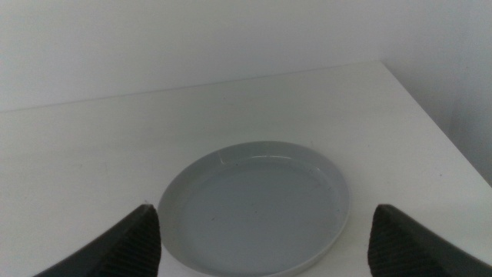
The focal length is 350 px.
**Question:** How far from the tips of my gripper is the grey bowl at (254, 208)?
a. 356 millimeters b. 885 millimeters c. 561 millimeters d. 226 millimeters
**Answer:** d

